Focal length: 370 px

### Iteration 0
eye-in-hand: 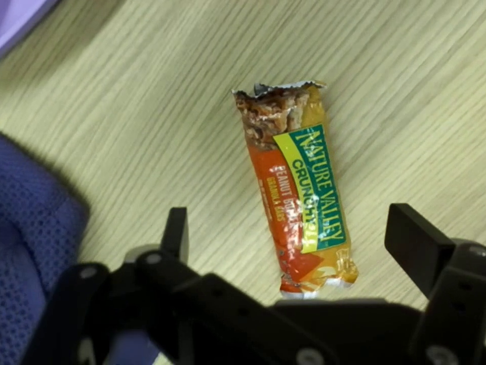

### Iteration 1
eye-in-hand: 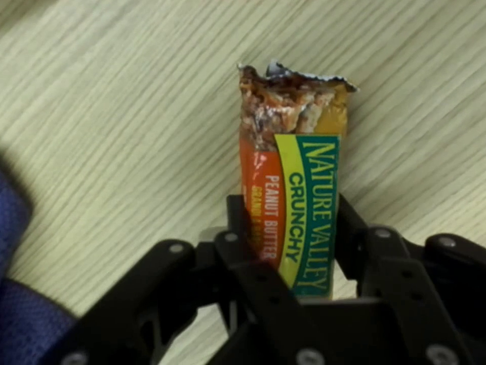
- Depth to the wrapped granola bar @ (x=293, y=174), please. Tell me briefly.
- Close to 14 cm.
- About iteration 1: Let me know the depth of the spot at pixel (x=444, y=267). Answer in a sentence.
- I'd say 12 cm.
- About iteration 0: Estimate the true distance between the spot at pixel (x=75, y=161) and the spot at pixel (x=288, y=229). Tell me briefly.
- Somewhere around 13 cm.
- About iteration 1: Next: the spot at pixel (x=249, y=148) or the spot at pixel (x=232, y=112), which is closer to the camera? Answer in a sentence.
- The spot at pixel (x=249, y=148) is closer.
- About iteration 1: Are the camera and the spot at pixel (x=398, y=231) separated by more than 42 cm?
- No
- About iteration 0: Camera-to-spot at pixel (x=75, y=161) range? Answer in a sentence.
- I'd estimate 22 cm.
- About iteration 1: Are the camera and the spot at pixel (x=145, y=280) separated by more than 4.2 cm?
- Yes
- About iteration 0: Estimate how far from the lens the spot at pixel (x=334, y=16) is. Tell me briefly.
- Maybe 20 cm.
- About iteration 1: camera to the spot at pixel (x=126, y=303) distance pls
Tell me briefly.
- Somewhere near 9 cm.
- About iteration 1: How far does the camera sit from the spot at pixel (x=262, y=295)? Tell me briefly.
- Somewhere near 9 cm.
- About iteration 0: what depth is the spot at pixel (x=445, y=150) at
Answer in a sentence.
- I'd estimate 22 cm.
